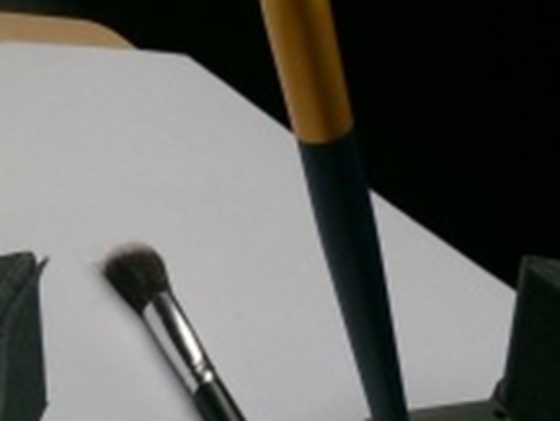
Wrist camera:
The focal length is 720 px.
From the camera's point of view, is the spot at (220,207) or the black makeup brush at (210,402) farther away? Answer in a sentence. Looking at the black makeup brush at (210,402) and the spot at (220,207), the one further back is the spot at (220,207).
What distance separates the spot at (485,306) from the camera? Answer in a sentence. In camera coordinates, the spot at (485,306) has a depth of 0.464 metres.
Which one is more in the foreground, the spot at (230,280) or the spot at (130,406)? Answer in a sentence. Of the spot at (230,280) and the spot at (130,406), the shallower in depth is the spot at (130,406).
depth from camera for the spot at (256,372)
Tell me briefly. The spot at (256,372) sits 0.297 metres from the camera.
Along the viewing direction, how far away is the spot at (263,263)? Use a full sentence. The distance between the camera and the spot at (263,263) comes out to 0.379 metres.
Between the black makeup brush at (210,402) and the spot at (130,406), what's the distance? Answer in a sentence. The vector from the black makeup brush at (210,402) to the spot at (130,406) has a length of 0.028 metres.
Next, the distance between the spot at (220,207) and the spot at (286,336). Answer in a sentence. The actual distance between the spot at (220,207) and the spot at (286,336) is close to 0.107 metres.
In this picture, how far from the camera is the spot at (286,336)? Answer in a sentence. Along the camera's viewing axis, the spot at (286,336) is 0.331 metres out.
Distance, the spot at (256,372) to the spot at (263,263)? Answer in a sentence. The distance from the spot at (256,372) to the spot at (263,263) is 0.091 metres.
